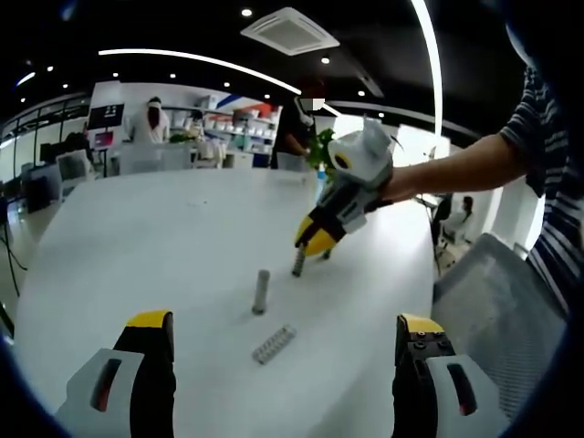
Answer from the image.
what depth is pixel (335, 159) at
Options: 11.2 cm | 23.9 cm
23.9 cm
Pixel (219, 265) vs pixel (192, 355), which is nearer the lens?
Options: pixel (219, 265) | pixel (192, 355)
pixel (192, 355)
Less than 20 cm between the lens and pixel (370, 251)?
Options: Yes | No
No
